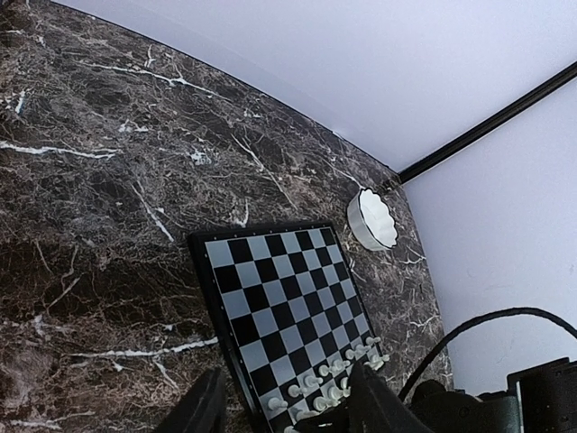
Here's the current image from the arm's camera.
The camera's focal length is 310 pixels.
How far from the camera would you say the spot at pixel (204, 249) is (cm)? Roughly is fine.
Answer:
around 35 centimeters
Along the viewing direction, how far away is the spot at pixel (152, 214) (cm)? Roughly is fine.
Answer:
around 35 centimeters
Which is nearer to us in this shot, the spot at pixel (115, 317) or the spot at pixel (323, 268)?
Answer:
the spot at pixel (115, 317)
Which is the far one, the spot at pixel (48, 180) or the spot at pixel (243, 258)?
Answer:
the spot at pixel (243, 258)
